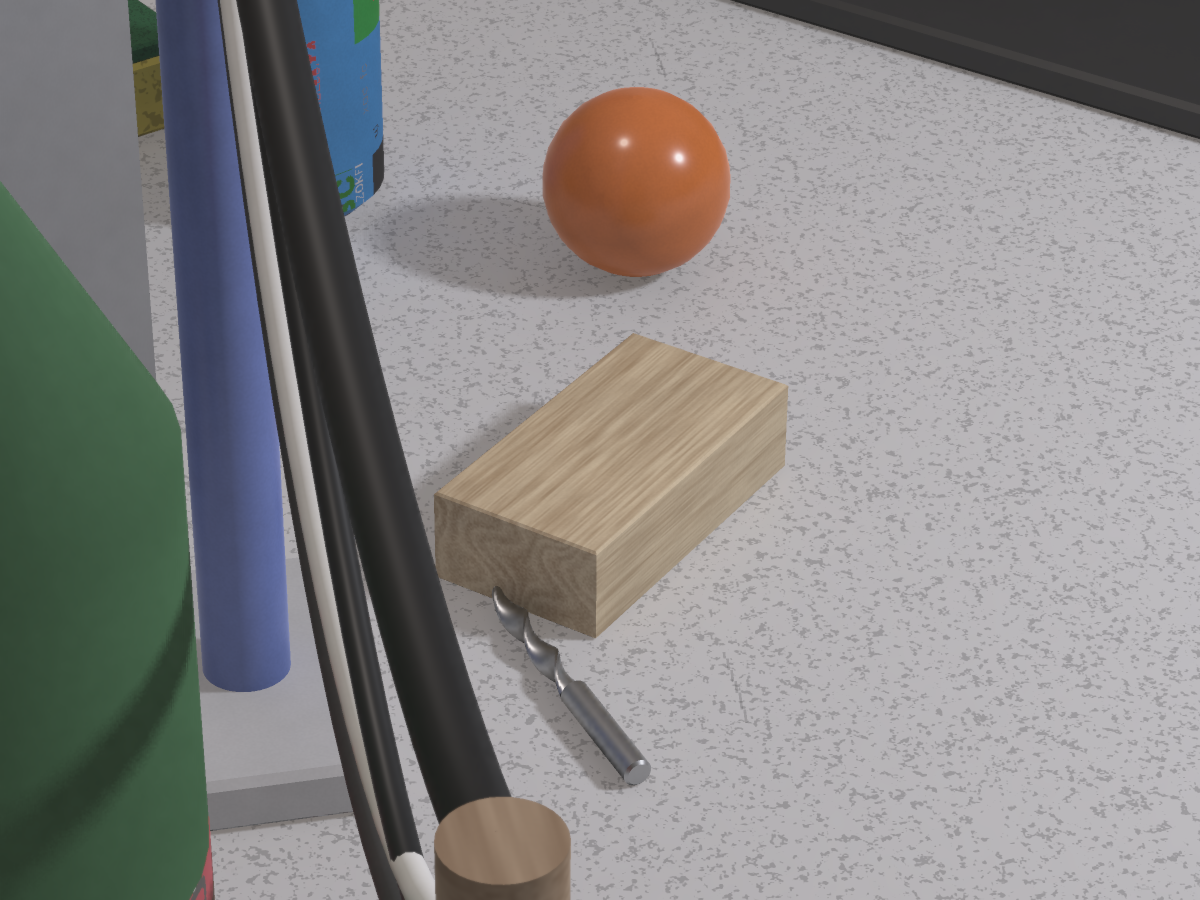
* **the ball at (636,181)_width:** 6 cm.
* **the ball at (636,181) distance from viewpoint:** 99 cm.
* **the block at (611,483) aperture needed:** 6 cm.
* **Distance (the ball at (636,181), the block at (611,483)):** 14 cm.
